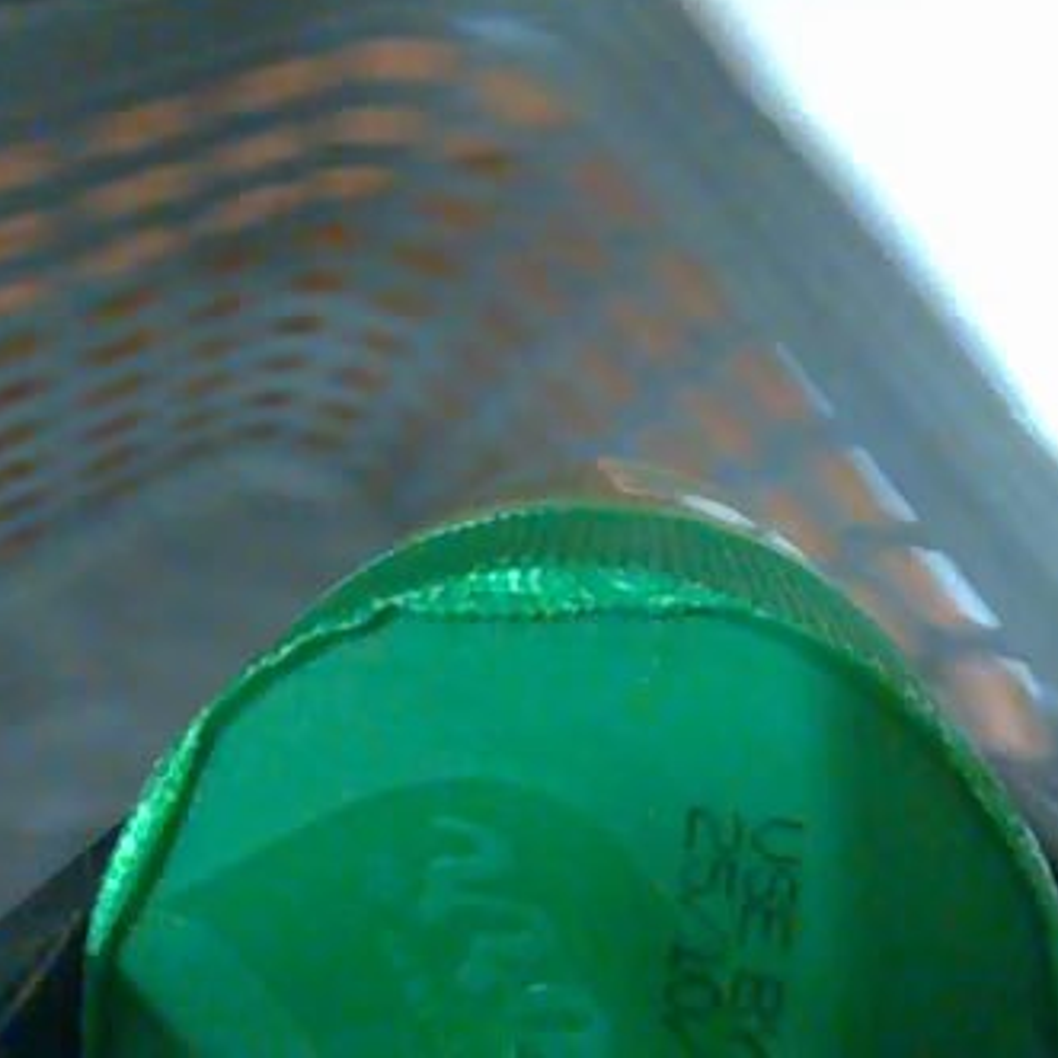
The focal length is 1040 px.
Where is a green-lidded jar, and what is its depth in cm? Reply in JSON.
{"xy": [580, 813], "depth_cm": 6.5}
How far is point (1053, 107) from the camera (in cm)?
36.8
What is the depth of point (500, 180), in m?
0.323
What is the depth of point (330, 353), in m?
0.385
